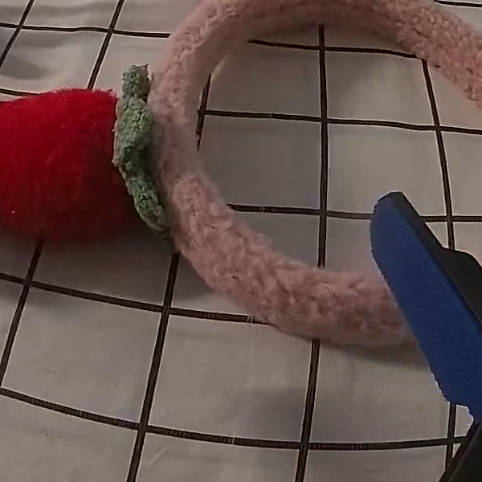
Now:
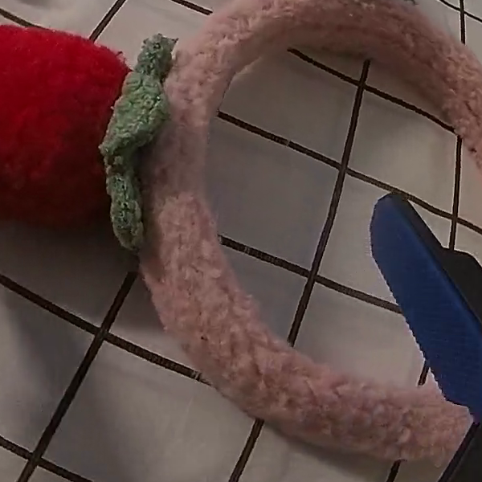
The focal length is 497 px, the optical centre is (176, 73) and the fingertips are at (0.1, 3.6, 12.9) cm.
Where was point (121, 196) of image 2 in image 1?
[139, 190]
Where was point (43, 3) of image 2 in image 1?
[42, 74]
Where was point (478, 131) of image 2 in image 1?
[433, 48]
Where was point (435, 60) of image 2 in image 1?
[374, 5]
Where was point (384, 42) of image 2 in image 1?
[324, 6]
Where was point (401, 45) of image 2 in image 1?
[339, 3]
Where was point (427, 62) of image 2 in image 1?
[368, 8]
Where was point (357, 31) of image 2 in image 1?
[297, 6]
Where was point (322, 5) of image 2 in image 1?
out of view
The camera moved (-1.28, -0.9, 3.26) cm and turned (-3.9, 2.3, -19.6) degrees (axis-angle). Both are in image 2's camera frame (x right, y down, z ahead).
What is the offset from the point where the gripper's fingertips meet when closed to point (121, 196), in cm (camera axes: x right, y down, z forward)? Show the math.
Match in image 1: (139, 190)
Lens distortion: small
Without the rotation = (139, 190) rotated by (3.9, -2.3, 19.6) degrees = (89, 134)
Disparity in y = 134 - 196 = -62 px
Pixels from centre = 134 - 73 = 61 px
Depth = (focal length * move down - pixels from centre * move ahead) / disparity = (497 * (-0.9) - 61 * 3.26) / (-62) = (-447.3 - 198.86) / (-62) = -646.16 / (-62) = 10.4 cm
Right of the camera = (x - centre x) * depth / focal length = (121 - 176) * 10.4 / 497 = -1.2 cm
Down from the camera = (y - centre y) * depth / focal length = (196 - 73) * 10.4 / 497 = 2.6 cm
Offset = (right, down, depth) - fingertips = (-1.2, 2.6, 10.4) - (0.1, 3.6, 12.9) = (-1.3, -1.0, -2.5) cm
Would the fingertips close on that exact spot? maybe
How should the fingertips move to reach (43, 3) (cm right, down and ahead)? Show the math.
Match in image 1: (42, 74)
Lens distortion: too large to triangulate
Depth by eye ~ 17.5 cm
Right of the camera = (x - centre x) * depth / focal length = (43 - 176) * 17.5 / 497 = -4.7 cm
Down from the camera = (y - centre y) * depth / focal length = (3 - 73) * 17.5 / 497 = -2.5 cm
Offset = (right, down, depth) - fingertips = (-4.7, -2.5, 17.5) - (0.1, 3.6, 12.9) = (-4.8, -6.1, 4.6) cm
Would the fingertips close on that exact spot? no
